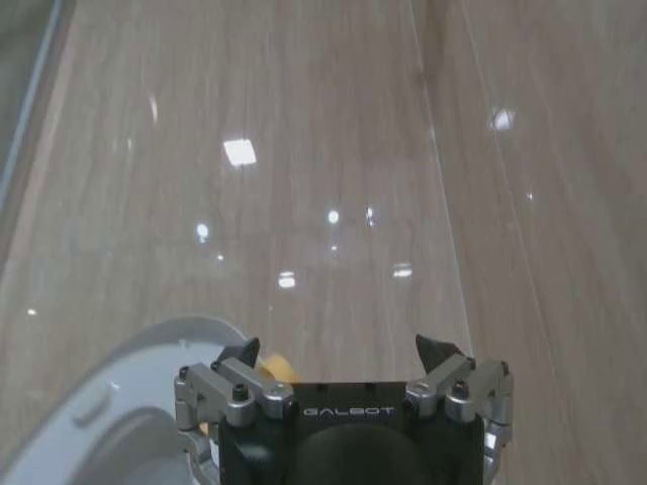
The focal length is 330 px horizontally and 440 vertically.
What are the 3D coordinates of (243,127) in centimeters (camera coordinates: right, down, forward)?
(-22.1, -23.9, 86.3)

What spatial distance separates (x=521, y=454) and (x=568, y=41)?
416 mm

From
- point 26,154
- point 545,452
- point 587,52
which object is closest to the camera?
point 587,52

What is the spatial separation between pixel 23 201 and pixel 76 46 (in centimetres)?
41.1

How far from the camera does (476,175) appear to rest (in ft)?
1.946

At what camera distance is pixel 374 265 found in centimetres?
72.0

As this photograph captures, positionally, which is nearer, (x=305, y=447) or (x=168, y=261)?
(x=305, y=447)

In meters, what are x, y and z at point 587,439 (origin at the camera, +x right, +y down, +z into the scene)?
(0.276, 0.151, 0.344)

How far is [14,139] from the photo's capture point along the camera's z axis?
860 millimetres

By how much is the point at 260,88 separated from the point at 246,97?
0.142 feet

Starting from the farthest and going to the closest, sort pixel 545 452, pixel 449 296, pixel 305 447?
pixel 449 296 > pixel 545 452 > pixel 305 447

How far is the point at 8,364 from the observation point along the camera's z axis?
70.1 centimetres

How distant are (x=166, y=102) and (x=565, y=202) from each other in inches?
36.73

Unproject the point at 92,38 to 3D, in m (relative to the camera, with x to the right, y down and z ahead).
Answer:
(-0.728, -0.489, 1.007)

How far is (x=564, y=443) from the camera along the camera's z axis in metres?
0.381

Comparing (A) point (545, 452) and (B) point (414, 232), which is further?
(B) point (414, 232)

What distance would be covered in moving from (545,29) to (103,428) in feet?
2.017

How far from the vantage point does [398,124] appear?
32.87 inches

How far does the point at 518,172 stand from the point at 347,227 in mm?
374

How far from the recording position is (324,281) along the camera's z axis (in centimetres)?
71.8

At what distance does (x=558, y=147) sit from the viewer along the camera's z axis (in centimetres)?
37.0

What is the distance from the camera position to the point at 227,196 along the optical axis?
0.803 metres

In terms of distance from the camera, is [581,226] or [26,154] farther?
[26,154]
